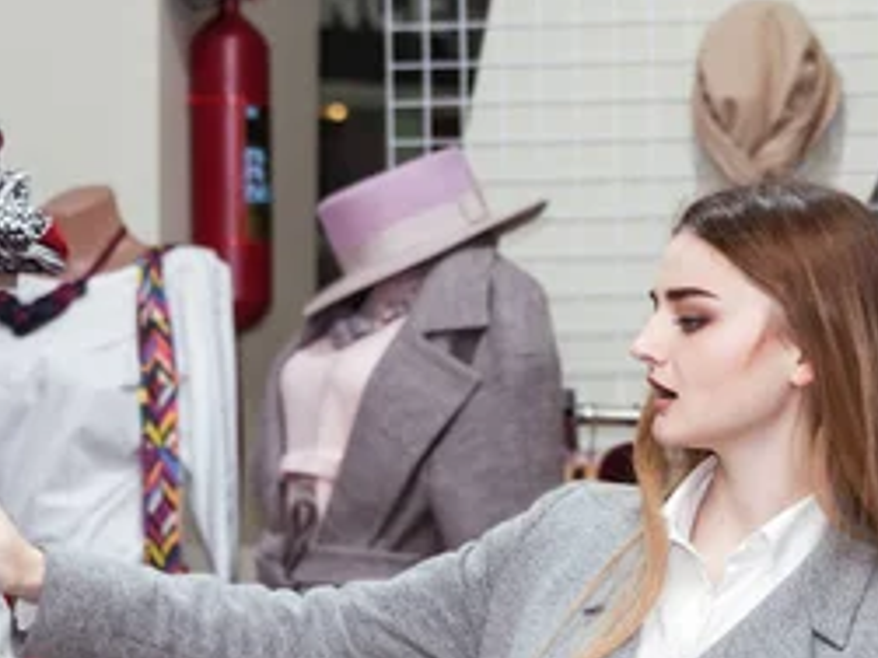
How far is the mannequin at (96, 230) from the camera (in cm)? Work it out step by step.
Edges: (64, 269), (149, 246)
Physical size ≈ 13.6 cm
Size in pixels = √((149 - 64)² + (269 - 246)²) = 88 px
Focal length ≈ 2870 px
Distance from the camera = focal length × physical size / size in pixels = 2870 × 13.6 / 88 = 443.5 cm
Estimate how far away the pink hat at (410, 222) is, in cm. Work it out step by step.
Edges: (305, 307), (546, 202)
Physical size ≈ 40.5 cm
Size in pixels = √((546 - 305)² + (307 - 202)²) = 263 px
Distance from the camera = focal length × physical size / size in pixels = 2870 × 40.5 / 263 = 442.0 cm
